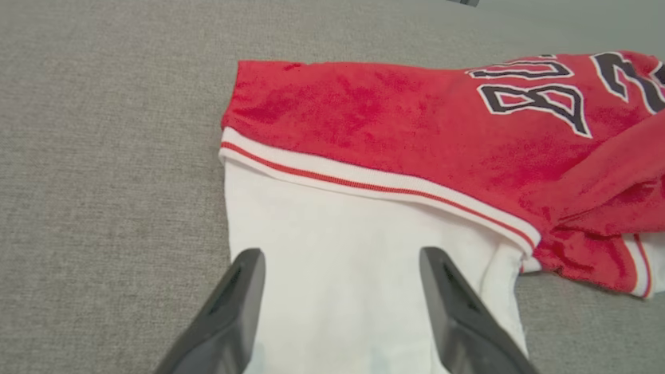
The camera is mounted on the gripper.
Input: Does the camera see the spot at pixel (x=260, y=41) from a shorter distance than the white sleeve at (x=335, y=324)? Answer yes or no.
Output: No
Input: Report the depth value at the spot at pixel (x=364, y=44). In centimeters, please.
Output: 30.0
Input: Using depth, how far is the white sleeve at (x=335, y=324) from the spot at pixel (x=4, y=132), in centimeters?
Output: 17.8
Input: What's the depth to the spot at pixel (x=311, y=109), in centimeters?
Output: 20.2
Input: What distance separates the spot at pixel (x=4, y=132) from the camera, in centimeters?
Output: 18.8
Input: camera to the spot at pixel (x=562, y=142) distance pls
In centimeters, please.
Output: 21.2
